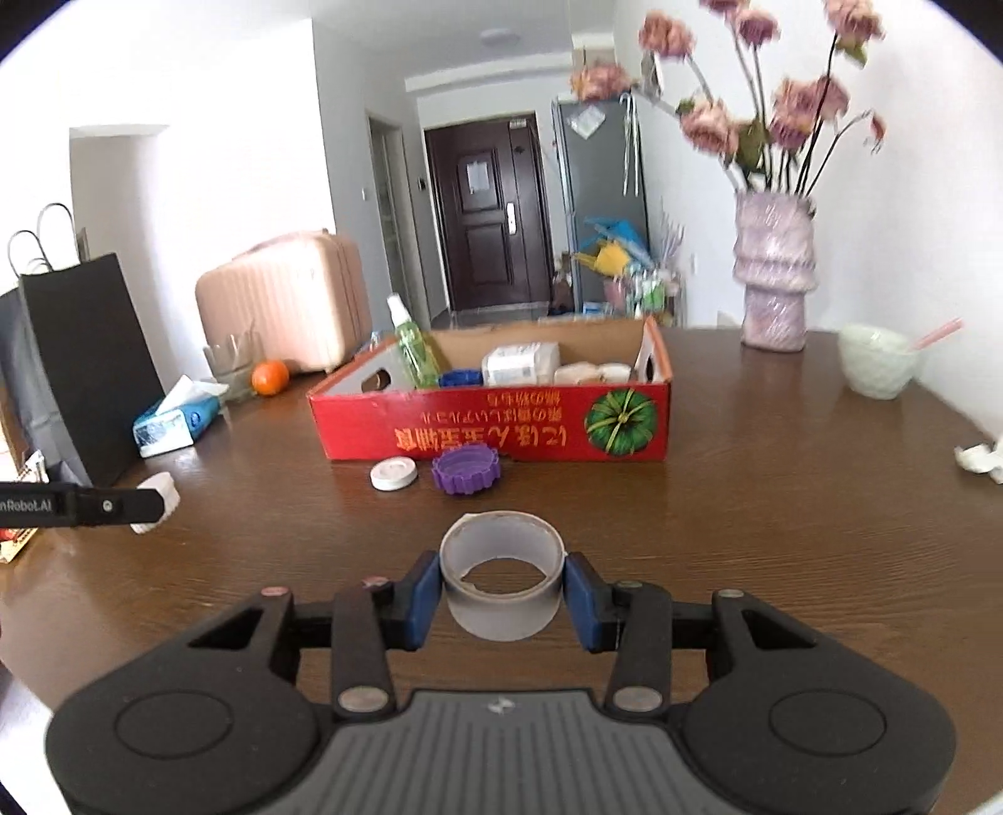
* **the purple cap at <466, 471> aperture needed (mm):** 53
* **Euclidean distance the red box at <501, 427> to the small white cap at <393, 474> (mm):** 101
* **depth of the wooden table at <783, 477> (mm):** 330
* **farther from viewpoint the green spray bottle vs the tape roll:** green spray bottle
